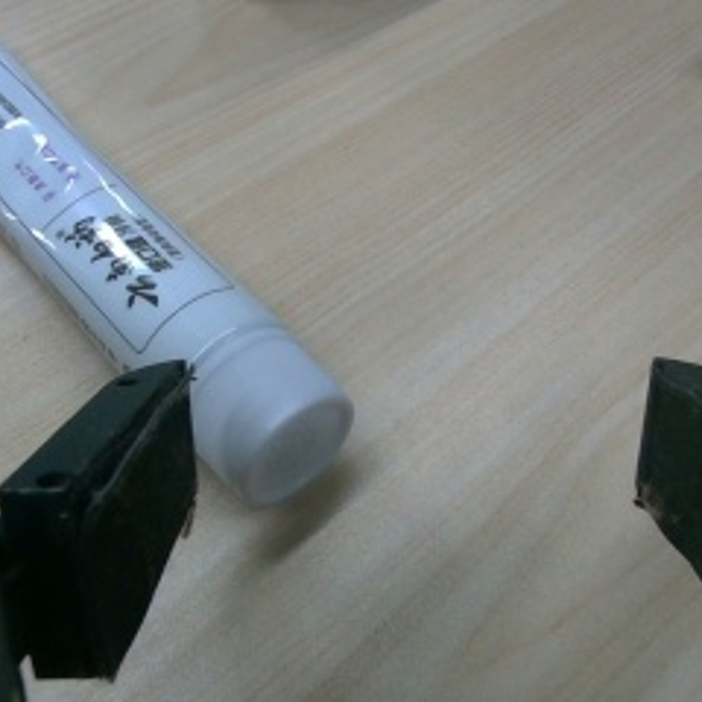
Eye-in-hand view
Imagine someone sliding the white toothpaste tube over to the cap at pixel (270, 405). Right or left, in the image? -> right
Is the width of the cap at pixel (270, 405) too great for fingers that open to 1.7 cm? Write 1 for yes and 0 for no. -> 1
